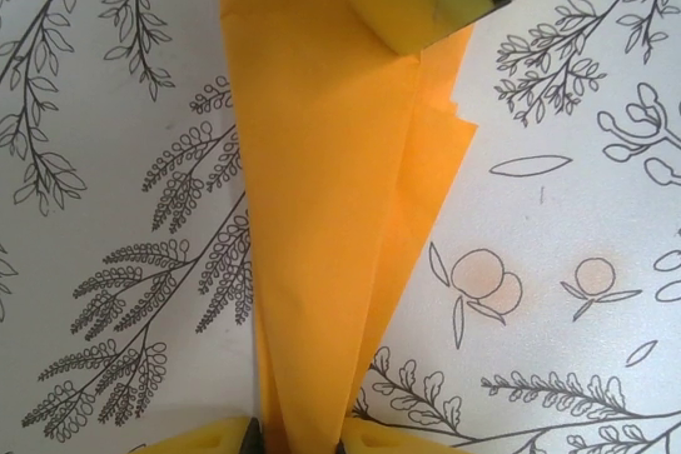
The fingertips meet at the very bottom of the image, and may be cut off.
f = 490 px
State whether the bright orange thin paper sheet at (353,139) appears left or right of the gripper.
Right.
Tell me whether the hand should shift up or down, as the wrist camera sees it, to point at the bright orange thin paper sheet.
Up.
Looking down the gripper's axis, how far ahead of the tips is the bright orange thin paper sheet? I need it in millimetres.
~19 mm.
